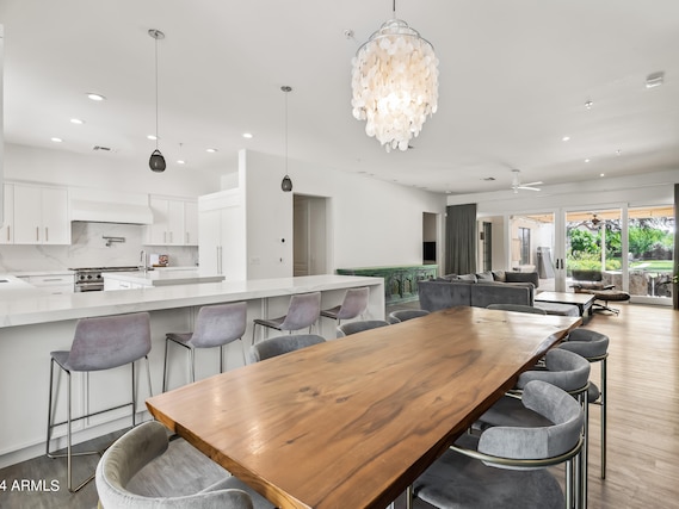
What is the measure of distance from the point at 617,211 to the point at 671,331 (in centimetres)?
390

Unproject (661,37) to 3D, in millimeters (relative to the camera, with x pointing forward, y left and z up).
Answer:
(2729, -2496, 1681)

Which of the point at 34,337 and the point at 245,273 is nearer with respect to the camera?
the point at 34,337

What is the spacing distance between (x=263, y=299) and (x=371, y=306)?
4.57ft

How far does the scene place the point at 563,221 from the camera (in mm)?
8780

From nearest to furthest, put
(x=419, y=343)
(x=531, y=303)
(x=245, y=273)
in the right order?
(x=419, y=343), (x=531, y=303), (x=245, y=273)

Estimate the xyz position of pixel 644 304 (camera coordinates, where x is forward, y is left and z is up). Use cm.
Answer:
(767, -664, -109)

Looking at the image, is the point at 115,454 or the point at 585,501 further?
the point at 585,501

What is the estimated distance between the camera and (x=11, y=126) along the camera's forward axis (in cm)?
483

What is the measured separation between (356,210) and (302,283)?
437cm

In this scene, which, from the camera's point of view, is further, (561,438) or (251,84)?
(251,84)

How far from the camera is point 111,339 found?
2.12 m

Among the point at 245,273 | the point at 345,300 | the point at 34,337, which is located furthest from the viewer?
the point at 245,273

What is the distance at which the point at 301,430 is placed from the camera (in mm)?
1021

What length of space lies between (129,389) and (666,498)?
3.20 metres

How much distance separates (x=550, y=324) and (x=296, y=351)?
1647mm

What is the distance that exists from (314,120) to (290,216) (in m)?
2.13

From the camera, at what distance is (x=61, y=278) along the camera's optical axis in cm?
582

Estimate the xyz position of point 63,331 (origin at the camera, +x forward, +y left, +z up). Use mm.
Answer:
(2366, 1711, -483)

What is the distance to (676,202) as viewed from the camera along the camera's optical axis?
283 inches

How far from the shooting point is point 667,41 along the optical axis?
2.77 meters

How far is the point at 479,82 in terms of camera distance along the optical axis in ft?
11.6

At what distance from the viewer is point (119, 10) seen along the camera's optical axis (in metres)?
2.53
